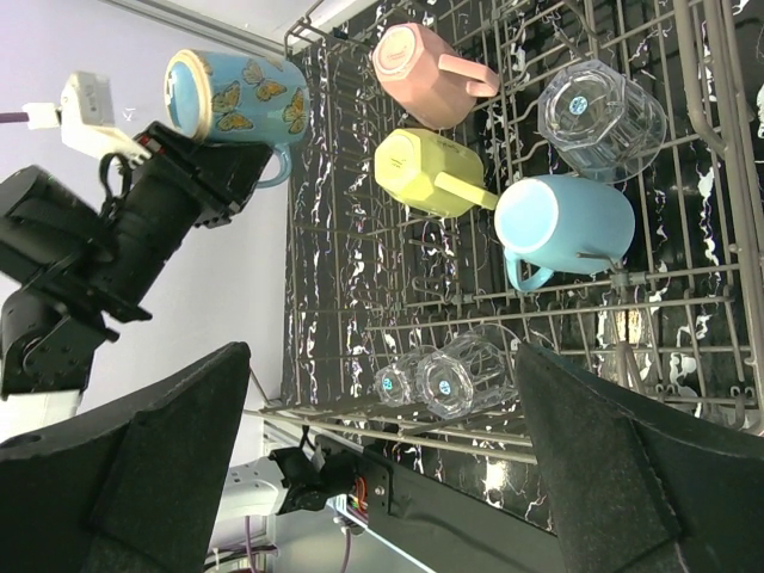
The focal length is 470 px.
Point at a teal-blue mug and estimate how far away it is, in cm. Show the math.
Location: (240, 97)
Edges: (168, 113), (309, 125)
Apparent size = sqrt((309 - 168)**2 + (125 - 113)**2) = 142 px
True size ~ 13.0 cm
Distance from the camera = focal length * true size / apparent size = 470 * 13.0 / 142 = 43.0 cm
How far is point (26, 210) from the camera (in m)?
0.31
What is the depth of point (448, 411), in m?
0.44
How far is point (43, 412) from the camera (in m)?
0.36
